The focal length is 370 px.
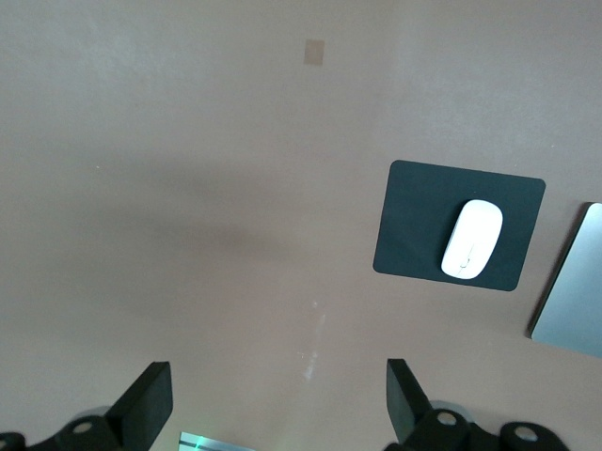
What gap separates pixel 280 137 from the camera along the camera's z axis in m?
0.495

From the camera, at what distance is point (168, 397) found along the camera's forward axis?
0.482 ft

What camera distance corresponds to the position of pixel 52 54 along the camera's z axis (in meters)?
0.493

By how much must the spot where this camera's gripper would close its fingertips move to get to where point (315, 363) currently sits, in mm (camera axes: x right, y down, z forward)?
(29, 150, 412)

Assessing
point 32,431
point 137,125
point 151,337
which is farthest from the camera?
point 32,431

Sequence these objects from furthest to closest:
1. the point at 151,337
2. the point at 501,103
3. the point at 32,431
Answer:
the point at 32,431
the point at 151,337
the point at 501,103

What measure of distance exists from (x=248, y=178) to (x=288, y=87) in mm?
133

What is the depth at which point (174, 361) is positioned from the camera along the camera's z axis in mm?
599

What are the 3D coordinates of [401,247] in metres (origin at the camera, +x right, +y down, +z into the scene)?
(0.138, 0.026, 0.518)

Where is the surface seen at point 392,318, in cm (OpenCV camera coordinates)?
(13.3, 13.3, 54.6)

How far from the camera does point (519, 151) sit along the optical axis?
0.473m

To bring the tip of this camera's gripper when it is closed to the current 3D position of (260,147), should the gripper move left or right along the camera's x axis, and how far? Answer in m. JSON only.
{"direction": "left", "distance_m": 0.050}

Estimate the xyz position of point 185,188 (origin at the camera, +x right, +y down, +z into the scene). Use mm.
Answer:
(-170, -59, 524)

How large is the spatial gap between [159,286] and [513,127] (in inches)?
21.67

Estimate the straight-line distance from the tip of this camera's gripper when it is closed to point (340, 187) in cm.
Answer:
36.6

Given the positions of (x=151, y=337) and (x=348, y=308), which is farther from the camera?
(x=151, y=337)

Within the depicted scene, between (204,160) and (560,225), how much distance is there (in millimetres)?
496

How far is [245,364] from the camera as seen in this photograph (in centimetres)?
58.8

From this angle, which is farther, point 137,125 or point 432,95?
point 137,125

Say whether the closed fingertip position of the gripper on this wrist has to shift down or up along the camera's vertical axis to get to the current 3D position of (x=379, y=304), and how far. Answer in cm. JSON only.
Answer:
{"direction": "down", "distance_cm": 5.0}

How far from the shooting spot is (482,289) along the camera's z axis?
0.523m

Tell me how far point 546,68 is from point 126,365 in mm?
754

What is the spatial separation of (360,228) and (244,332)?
24.5 cm

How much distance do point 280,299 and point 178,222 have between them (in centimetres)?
19.1

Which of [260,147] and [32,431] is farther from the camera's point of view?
[32,431]

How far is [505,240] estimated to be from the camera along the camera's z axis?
1.648 feet

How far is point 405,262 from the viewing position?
0.523 meters
